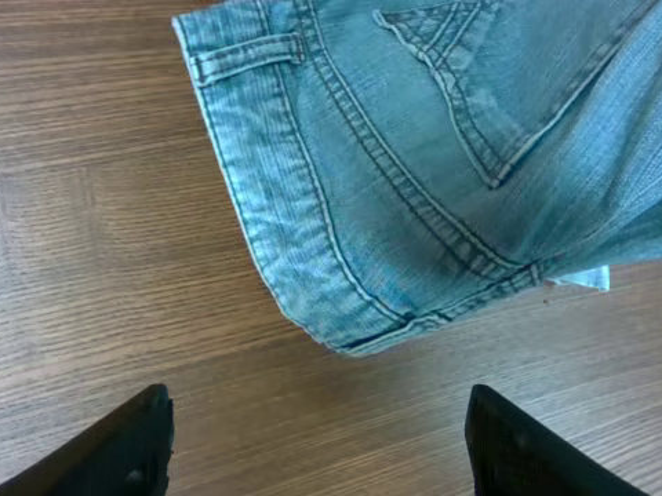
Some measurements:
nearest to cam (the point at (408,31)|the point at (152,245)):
The point at (152,245).
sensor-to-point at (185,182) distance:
216mm.
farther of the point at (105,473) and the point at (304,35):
The point at (304,35).
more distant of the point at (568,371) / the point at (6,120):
The point at (568,371).
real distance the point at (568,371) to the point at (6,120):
352mm.
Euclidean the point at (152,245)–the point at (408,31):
179mm.
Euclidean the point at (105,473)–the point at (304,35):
218mm.
